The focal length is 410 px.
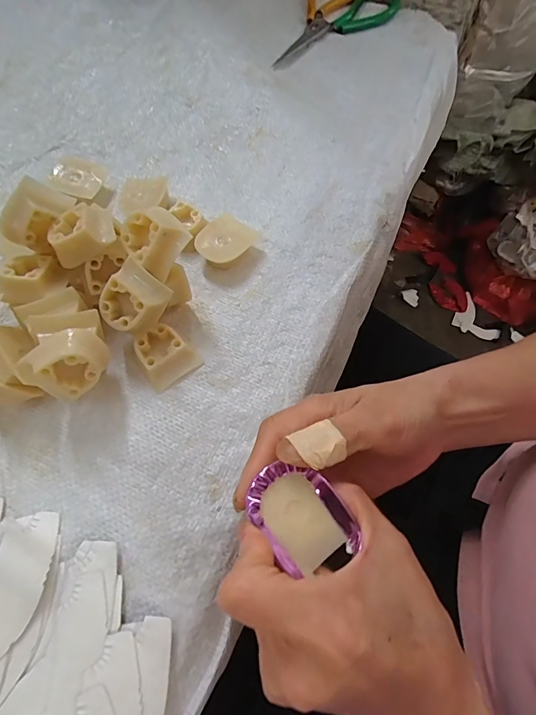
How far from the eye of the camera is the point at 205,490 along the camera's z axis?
251 millimetres

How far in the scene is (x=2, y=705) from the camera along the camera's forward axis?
20.0 cm

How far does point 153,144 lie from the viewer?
38.1 cm

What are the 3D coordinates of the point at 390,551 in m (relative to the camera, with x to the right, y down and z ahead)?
(0.054, 0.085, 0.179)

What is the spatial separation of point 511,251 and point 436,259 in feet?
0.683

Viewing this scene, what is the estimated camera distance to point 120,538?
239 mm

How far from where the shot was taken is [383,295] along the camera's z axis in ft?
3.721

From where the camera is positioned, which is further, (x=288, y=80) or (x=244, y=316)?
(x=288, y=80)

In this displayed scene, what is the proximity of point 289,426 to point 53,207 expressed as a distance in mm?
209

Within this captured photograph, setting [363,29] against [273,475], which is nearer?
[273,475]

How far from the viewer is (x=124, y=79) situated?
1.390 feet

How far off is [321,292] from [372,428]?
0.141 m

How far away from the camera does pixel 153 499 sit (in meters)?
0.248

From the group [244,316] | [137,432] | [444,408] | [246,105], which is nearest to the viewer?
[444,408]

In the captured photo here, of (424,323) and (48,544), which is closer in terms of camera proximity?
(48,544)

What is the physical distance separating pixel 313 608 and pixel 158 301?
0.187 m

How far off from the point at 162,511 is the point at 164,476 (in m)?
0.020

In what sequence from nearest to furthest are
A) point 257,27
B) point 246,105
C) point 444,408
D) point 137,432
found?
point 444,408 → point 137,432 → point 246,105 → point 257,27

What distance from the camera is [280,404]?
27.5 centimetres

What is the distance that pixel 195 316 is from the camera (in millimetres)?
304

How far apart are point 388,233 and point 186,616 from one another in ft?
1.053

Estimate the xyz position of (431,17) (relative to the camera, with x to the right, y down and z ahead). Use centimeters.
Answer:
(18.2, -37.8, 45.1)

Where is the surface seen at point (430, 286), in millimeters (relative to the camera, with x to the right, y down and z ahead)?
(464, -202, 1159)
